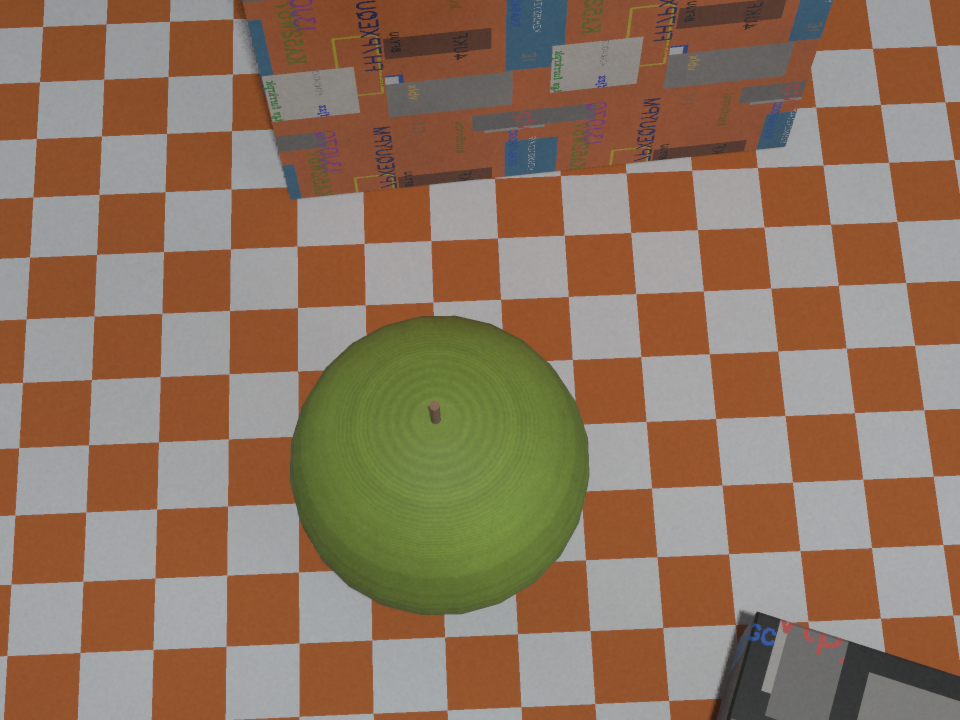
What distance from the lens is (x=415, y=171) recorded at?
0.52m

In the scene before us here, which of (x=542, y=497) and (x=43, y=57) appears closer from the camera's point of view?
(x=542, y=497)

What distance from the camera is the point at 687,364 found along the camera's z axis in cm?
51.1

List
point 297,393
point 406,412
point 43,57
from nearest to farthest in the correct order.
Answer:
point 406,412 < point 297,393 < point 43,57

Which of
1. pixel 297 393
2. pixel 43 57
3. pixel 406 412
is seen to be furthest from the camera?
pixel 43 57

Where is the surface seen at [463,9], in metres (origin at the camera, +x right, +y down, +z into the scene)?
(-0.004, -0.089, 0.444)

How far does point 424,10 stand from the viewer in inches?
17.41

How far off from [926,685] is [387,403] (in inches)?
6.04

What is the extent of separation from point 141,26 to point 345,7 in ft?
0.46

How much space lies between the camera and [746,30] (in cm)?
46.9

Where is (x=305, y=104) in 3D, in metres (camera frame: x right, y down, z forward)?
(-0.048, -0.070, 0.479)

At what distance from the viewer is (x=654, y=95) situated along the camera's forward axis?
0.50 m

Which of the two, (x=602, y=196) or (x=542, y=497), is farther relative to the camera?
(x=602, y=196)

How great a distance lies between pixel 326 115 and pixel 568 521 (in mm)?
133

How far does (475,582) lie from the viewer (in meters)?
0.44

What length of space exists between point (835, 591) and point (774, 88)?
5.66 inches

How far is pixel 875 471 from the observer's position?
1.636ft

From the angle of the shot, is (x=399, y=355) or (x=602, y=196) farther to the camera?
(x=602, y=196)

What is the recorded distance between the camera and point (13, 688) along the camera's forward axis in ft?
1.57

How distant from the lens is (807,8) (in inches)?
18.21

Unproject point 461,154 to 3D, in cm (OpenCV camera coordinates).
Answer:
(-0.5, -6.1, 51.6)

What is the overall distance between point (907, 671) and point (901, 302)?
0.404 feet

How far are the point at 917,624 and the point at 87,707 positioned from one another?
0.751 feet
